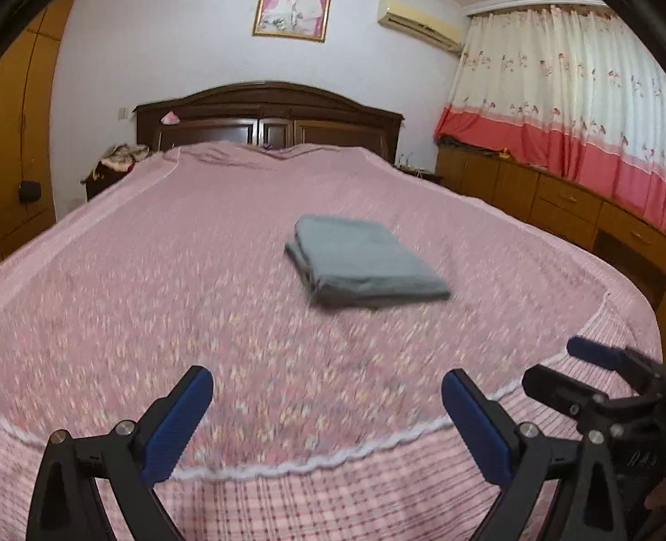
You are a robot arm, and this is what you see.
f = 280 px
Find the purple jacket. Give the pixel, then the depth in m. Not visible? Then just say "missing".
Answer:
missing
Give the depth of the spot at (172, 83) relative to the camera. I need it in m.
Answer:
1.55
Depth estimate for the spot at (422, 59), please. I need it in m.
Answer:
2.03
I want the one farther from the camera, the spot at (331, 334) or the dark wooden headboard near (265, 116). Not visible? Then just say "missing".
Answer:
dark wooden headboard near (265, 116)
